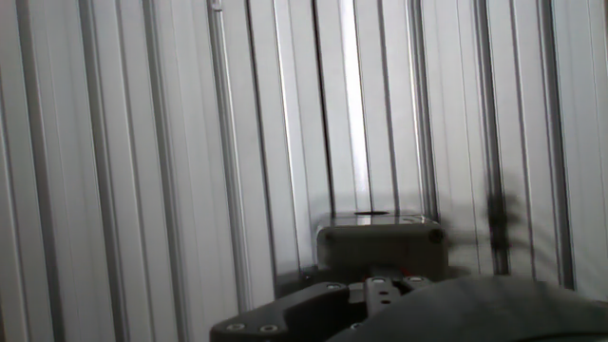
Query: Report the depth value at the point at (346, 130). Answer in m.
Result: 0.296
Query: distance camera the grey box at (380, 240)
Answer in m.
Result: 0.232
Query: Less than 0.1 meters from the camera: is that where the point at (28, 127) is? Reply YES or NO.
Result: NO.
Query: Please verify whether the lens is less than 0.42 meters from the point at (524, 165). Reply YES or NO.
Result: YES.
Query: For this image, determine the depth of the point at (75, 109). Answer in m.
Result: 0.299
